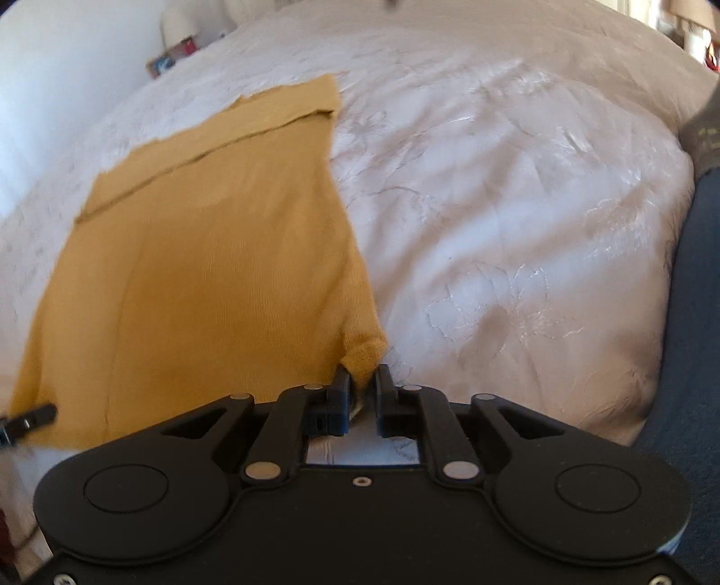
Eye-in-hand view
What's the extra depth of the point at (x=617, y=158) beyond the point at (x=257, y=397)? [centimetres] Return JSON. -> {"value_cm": 3.5}
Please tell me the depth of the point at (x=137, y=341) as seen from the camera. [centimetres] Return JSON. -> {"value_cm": 19.9}
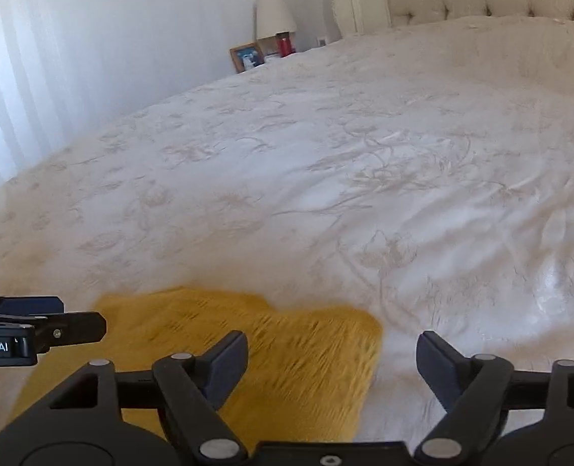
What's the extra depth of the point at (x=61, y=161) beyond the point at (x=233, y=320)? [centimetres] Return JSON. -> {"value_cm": 56.4}
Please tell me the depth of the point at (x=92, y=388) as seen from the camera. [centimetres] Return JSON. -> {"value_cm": 8.0}
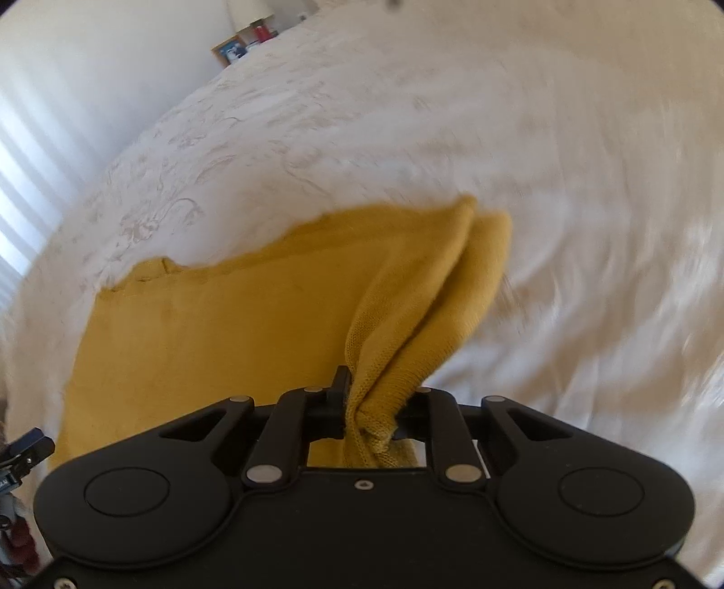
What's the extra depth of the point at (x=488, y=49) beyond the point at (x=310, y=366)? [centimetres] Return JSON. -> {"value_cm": 17.6}
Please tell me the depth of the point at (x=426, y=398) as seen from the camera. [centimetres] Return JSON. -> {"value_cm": 9.8}
